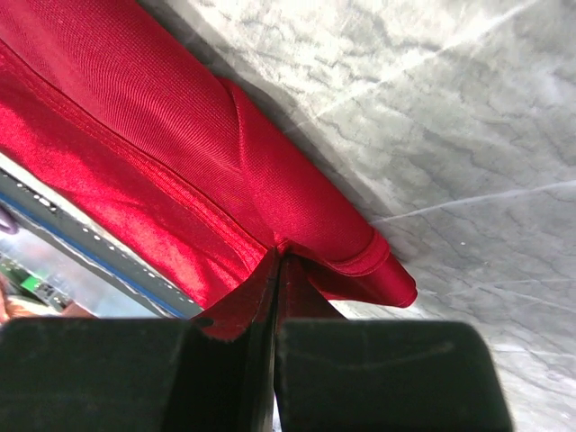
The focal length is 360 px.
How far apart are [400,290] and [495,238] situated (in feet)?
0.110

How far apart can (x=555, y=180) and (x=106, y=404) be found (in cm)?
9.1

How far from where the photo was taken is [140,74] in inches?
3.62

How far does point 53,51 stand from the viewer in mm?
103

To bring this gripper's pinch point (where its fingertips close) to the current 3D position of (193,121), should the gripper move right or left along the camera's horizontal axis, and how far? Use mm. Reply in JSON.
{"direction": "left", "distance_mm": 22}

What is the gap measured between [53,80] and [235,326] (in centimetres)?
11.2

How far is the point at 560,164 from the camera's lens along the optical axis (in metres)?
0.074

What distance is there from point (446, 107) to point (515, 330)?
0.295 ft

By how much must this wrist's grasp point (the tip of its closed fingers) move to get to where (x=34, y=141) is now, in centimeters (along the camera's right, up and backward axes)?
(-12.2, 5.4, -2.2)

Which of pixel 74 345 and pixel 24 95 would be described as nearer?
pixel 74 345

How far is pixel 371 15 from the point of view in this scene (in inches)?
2.77

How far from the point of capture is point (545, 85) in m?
0.065

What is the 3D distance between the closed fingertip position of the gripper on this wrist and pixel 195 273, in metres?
0.070

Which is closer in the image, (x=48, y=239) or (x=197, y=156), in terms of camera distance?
(x=197, y=156)

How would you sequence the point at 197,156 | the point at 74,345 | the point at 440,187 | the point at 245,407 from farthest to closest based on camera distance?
the point at 197,156 > the point at 440,187 > the point at 245,407 > the point at 74,345

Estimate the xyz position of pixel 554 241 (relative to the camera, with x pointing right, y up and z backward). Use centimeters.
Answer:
(6.6, -0.7, -8.9)

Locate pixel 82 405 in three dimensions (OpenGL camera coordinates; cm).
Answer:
(-1.8, -1.6, -2.9)

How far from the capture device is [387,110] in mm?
84

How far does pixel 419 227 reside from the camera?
107 mm

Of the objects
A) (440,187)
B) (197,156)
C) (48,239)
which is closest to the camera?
(440,187)

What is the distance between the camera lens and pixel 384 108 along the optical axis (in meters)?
0.084

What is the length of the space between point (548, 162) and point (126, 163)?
5.77 inches

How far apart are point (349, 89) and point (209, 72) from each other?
4.0cm

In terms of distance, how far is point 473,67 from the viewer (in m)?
0.068

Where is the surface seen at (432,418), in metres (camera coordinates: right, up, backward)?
(0.011, -0.017, -0.029)

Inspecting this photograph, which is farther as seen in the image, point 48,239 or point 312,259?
point 48,239

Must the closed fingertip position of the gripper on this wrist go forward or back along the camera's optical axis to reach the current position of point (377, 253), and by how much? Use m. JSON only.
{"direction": "back", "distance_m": 0.039}
